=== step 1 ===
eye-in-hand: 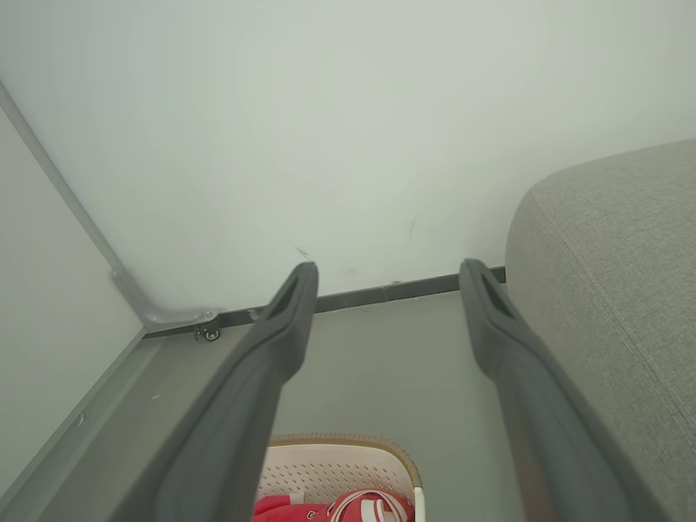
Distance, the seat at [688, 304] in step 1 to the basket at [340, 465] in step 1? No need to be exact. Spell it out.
forty-one centimetres
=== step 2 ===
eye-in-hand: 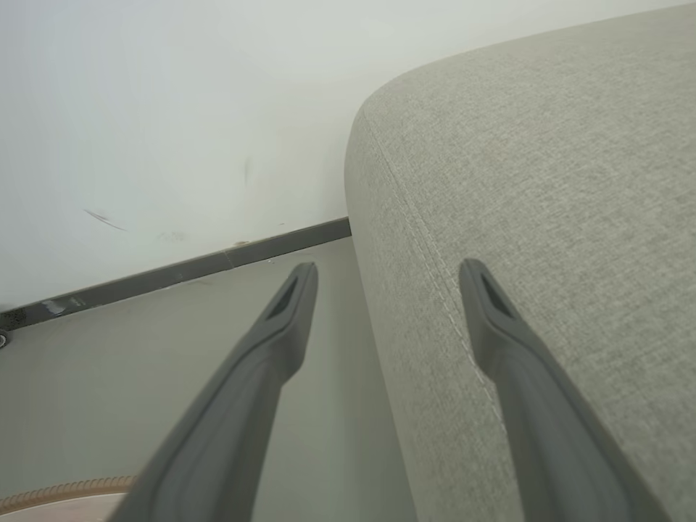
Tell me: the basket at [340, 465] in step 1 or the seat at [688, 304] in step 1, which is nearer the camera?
the seat
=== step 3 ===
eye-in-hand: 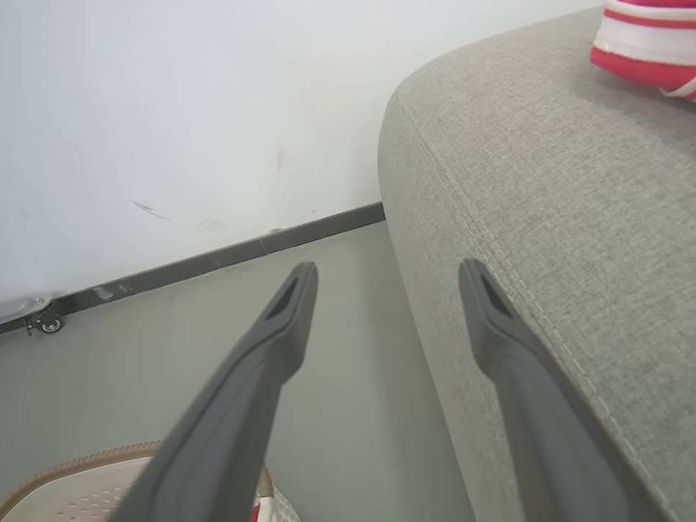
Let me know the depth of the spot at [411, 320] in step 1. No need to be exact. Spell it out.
eighty-one centimetres
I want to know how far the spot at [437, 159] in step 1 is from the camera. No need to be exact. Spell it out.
sixty-nine centimetres
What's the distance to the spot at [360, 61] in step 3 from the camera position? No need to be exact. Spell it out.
fifty-five centimetres
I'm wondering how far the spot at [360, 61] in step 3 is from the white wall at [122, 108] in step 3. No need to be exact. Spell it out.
thirty-seven centimetres
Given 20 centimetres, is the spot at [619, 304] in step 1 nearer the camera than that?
no
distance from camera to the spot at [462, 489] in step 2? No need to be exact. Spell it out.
thirteen centimetres
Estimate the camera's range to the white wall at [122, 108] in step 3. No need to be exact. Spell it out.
fifty-six centimetres
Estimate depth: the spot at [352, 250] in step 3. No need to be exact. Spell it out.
seventy centimetres
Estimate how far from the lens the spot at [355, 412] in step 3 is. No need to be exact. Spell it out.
forty-eight centimetres
